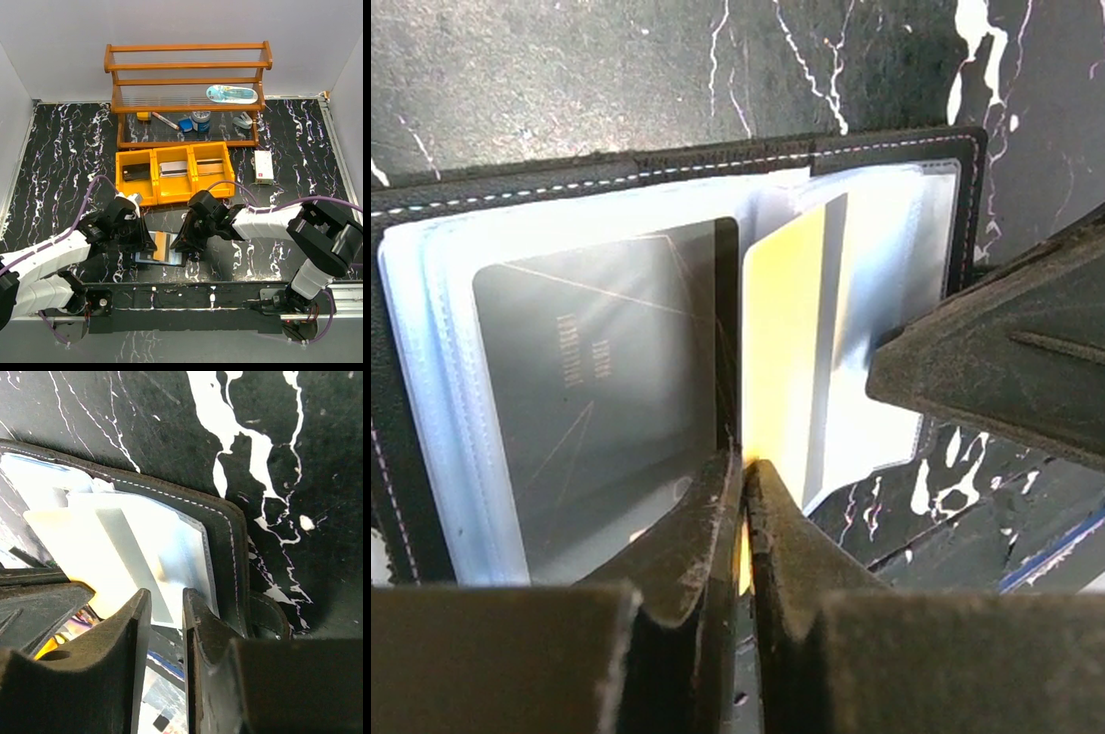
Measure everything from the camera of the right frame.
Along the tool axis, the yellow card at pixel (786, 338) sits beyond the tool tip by 0.03m.
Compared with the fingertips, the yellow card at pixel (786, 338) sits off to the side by 0.01m right.
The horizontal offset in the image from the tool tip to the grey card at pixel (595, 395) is 0.03m left.
